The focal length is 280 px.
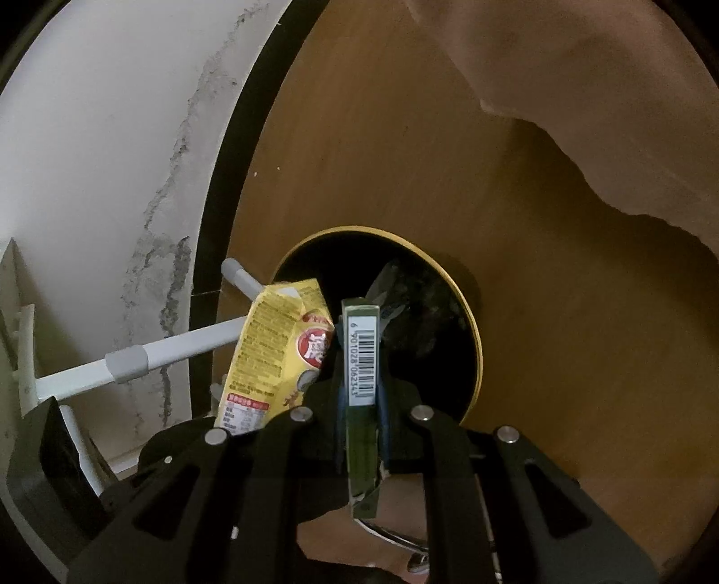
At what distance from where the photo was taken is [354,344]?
10.6cm

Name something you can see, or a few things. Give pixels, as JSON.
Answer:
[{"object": "wrapper", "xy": [274, 354]}, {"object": "brown wooden floor", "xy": [539, 224]}, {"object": "white marble-look wall", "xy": [90, 179]}]

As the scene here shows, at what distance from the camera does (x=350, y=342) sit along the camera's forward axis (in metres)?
0.105

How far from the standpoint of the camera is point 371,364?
0.351 ft

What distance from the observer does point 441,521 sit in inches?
1.67

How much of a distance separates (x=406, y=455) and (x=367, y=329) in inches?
2.00

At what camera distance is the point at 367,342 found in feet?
0.351

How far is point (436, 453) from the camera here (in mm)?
65

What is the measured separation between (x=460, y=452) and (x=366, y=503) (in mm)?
74

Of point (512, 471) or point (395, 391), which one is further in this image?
point (395, 391)

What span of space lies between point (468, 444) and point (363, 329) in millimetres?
58

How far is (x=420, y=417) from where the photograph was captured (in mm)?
81

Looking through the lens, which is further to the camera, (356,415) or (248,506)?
(356,415)

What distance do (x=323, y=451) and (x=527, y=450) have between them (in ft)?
0.200

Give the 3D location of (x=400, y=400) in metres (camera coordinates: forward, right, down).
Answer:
(0.095, 0.014, 0.037)

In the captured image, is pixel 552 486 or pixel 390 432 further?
pixel 390 432

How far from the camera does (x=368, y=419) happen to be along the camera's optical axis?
0.108m

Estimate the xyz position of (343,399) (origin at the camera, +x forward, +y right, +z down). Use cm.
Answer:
(10.3, -0.7, 4.0)
